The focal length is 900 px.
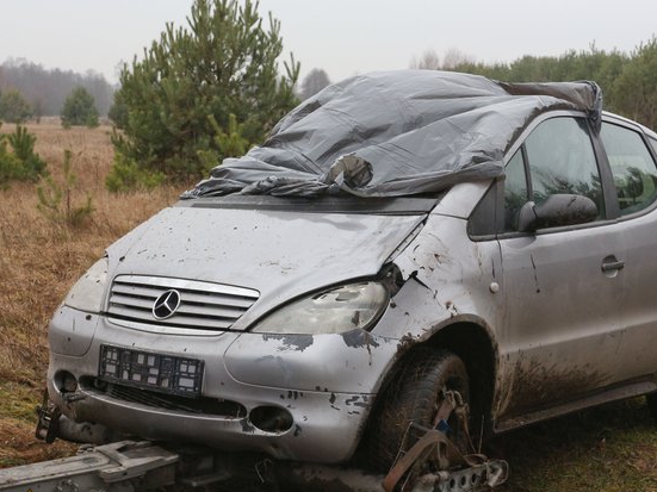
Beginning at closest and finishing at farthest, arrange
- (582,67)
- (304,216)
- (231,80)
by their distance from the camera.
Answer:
(304,216) < (231,80) < (582,67)

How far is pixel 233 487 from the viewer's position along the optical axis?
13.3 ft

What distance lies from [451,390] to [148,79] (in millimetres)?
12323

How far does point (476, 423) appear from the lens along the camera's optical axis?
3.83 metres

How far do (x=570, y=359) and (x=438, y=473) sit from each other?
1305mm

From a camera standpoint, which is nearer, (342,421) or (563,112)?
(342,421)

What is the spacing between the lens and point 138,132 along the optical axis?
14.9 meters

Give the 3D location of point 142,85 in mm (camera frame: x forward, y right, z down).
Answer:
(14824, -3030, -2625)

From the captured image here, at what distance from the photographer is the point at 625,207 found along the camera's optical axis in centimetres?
475

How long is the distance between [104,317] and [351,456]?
113 cm

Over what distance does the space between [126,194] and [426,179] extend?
10397 millimetres

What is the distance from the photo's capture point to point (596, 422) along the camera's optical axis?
17.7 feet

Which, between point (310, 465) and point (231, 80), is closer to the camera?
point (310, 465)

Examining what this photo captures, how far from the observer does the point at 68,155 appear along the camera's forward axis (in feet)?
40.0

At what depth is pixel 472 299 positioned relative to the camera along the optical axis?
3.61 m

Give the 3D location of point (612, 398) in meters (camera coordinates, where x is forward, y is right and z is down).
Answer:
(4.66, 1.49, 0.80)

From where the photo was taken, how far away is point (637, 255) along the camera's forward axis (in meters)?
4.64

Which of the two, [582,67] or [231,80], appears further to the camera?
[582,67]

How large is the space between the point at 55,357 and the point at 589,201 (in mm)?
2418

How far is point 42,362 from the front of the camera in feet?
19.0

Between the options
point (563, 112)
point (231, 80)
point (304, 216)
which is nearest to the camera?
point (304, 216)

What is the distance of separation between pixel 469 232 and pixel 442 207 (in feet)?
0.51

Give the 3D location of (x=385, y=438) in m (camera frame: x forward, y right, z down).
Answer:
(3.24, 0.21, 0.70)
